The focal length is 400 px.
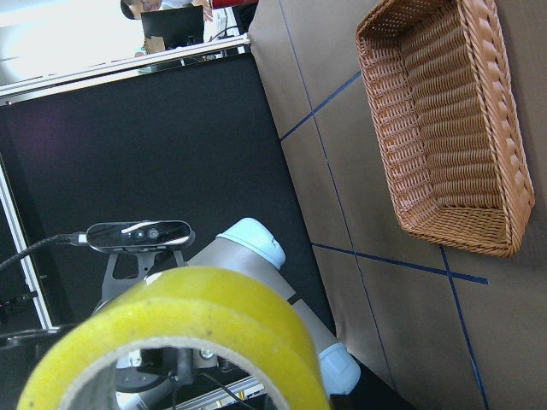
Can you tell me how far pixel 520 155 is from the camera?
18.08 inches

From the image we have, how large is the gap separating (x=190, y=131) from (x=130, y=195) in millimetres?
301

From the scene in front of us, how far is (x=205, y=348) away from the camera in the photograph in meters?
0.112

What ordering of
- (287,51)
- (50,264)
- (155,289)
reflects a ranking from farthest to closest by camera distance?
(50,264)
(287,51)
(155,289)

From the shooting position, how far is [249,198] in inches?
56.65

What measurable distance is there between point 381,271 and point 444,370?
0.802ft

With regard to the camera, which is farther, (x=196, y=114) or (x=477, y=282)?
(x=196, y=114)

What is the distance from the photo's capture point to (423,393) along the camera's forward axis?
3.029 feet

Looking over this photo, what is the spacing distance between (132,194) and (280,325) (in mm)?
1330

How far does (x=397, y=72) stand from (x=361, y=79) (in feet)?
0.515

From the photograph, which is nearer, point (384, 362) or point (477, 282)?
point (477, 282)

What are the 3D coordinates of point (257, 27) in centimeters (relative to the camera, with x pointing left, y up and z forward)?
(5.6, 58.2, 130.6)

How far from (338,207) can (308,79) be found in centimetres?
35.3

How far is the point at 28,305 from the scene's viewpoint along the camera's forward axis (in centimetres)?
123.8

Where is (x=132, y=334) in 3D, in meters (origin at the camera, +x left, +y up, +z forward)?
(0.041, -0.038, 0.114)

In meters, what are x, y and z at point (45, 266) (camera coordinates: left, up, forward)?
(0.741, -0.202, 1.278)

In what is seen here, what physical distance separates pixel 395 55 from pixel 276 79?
0.708 metres

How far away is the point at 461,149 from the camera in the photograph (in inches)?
21.81

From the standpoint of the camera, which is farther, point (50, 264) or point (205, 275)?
point (50, 264)

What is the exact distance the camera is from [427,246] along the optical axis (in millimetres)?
723

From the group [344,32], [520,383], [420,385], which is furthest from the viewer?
[420,385]

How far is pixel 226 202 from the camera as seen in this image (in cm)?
142.1

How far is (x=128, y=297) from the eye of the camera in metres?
0.124
